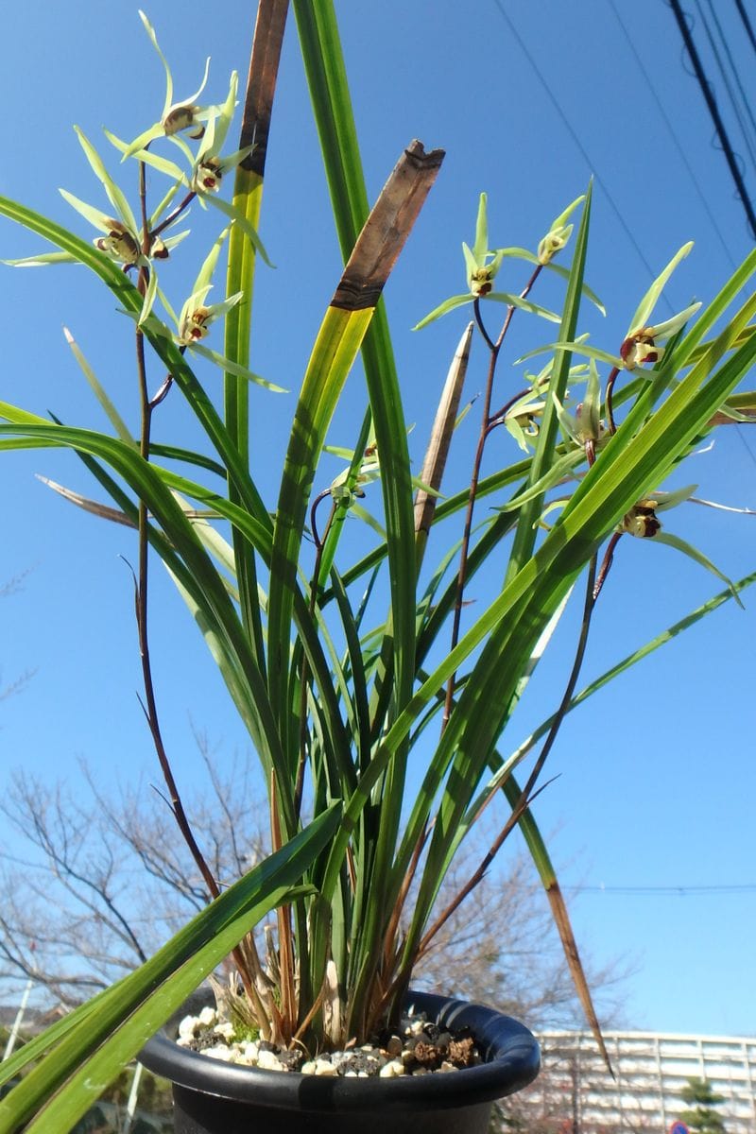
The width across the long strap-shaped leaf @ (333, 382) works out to 0.6 inches.
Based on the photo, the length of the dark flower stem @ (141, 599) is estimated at 14.0 inches.
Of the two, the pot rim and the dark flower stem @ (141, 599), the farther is the dark flower stem.
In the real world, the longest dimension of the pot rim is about 5.5 inches.
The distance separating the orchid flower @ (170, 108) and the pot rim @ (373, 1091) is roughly 15.4 inches.
